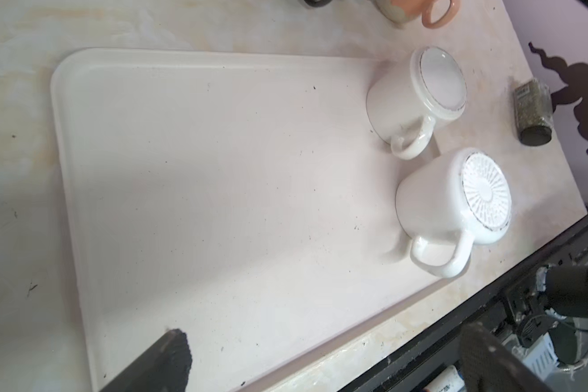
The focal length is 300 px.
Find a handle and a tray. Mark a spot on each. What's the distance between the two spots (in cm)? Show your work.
Handle: at (453, 266), depth ≈ 26.5 cm
Tray: at (233, 175), depth ≈ 26.7 cm
Gap in the image plane ≈ 20.9 cm
Depth gap = 26.7 - 26.5 = 0.2 cm
Distance = √(gap in the image plane² + depth gap²) = √(20.9² + 0.2²) = 20.9 cm
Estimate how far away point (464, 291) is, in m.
0.370
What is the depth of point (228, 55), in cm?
28.4
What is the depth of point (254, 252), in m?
0.259
